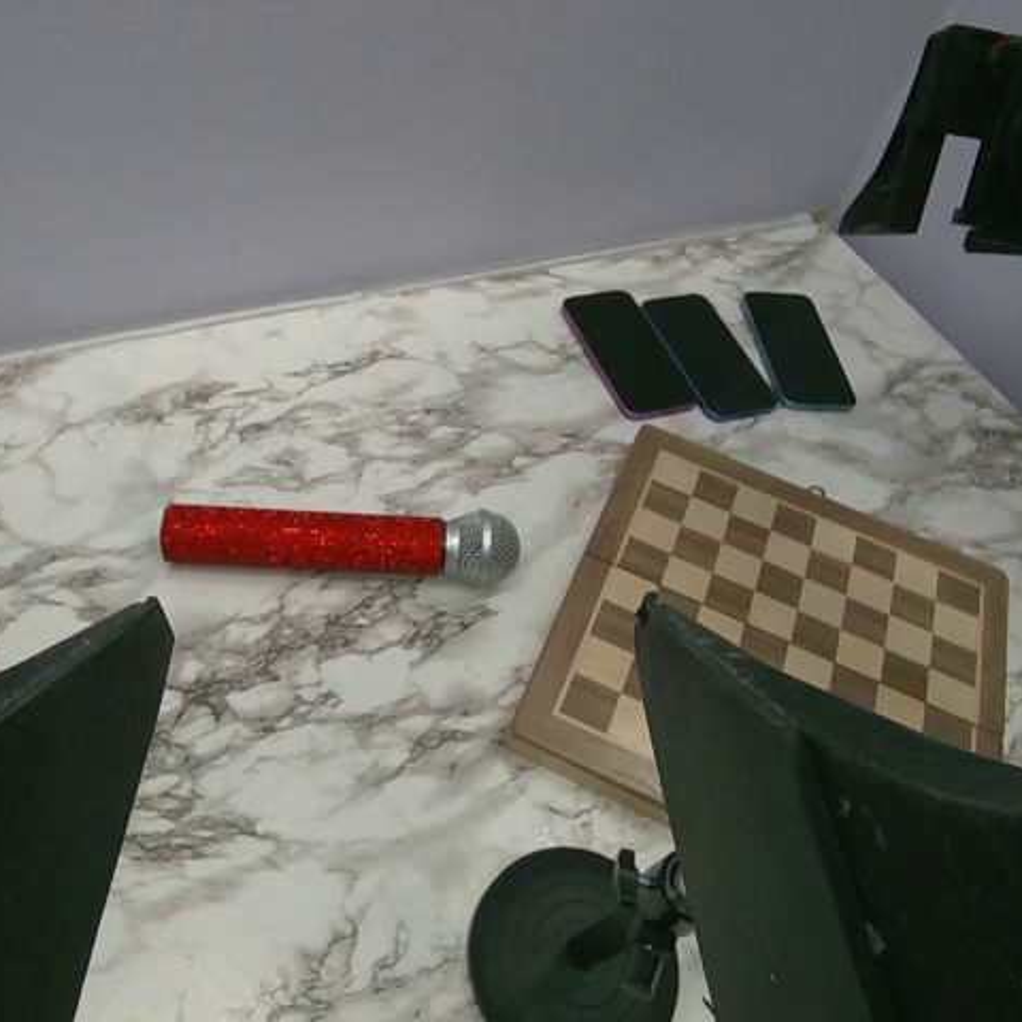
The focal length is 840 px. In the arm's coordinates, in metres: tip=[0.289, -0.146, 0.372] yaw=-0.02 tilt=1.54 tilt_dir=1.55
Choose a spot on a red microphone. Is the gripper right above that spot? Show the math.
Red microphone: at (475, 548)
Where the gripper would land: (336, 982)
Gap right in the picture: about 0.071 m
Gap up in the picture: about 0.242 m
Picture right, in the arm's axes = (cos(yaw), sin(yaw)) = (cos(-0.02), sin(-0.02)) = (1.000, -0.020)
Picture up, in the arm's axes = (-sin(yaw), cos(yaw)) = (0.020, 1.000)
Move = gap right * picture right + gap up * picture up = 0.071 * (1.000, -0.020) + 0.242 * (0.020, 1.000) = (0.076, 0.241) m
Target = tip + move = (0.289, -0.146) + (0.076, 0.241) = (0.365, 0.095) m
Distance to move = sqrt(0.076^2 + 0.241^2) = 0.253 m
Lined up (within 0.02 m)? 0.253 >= 0.02, so no
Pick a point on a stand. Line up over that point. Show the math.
Stand: at (573, 931)
Where the gripper would land: (336, 982)
Gap right in the picture: about 0.122 m
Gap up in the picture: about 0.022 m
Picture right, in the arm's axes = (cos(yaw), sin(yaw)) = (cos(-0.02), sin(-0.02)) = (1.000, -0.020)
Picture up, in the arm's axes = (-sin(yaw), cos(yaw)) = (0.020, 1.000)
Move = gap right * picture right + gap up * picture up = 0.122 * (1.000, -0.020) + 0.022 * (0.020, 1.000) = (0.122, 0.020) m
Target = tip + move = (0.289, -0.146) + (0.122, 0.020) = (0.411, -0.126) m
Distance to move = sqrt(0.122^2 + 0.020^2) = 0.124 m
Lined up to begin with (within 0.02 m)? 0.124 >= 0.02, so no
